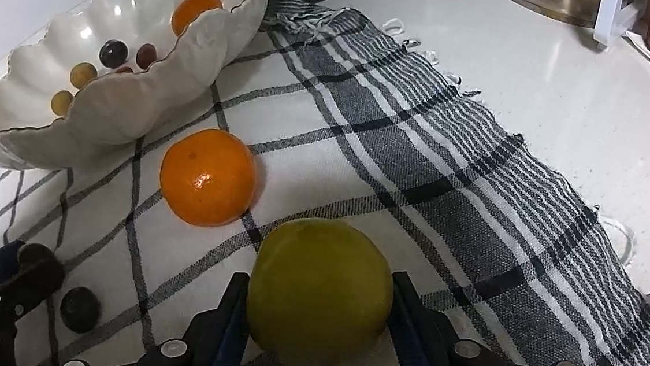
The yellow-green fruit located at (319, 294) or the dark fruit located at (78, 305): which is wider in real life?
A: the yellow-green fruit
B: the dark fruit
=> A
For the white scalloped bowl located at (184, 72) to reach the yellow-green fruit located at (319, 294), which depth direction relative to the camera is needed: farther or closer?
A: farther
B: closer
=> B
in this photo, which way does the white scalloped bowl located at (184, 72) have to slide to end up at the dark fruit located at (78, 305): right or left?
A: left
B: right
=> A
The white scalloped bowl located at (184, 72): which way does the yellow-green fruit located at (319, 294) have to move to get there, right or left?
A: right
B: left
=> B
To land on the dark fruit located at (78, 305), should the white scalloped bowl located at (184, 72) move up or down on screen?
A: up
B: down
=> B
